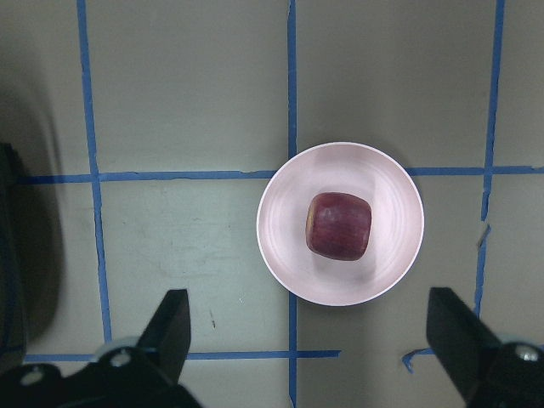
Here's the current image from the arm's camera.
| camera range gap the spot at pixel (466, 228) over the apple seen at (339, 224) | 3.4 in |
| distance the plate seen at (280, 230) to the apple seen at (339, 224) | 3.9 in |
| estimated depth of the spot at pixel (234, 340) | 20.3 in |
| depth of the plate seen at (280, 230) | 19.2 in |
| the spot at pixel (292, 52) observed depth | 18.1 in |
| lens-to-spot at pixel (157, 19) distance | 17.8 in |
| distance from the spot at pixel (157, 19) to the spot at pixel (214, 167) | 7.1 in |
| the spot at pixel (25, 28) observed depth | 17.8 in |
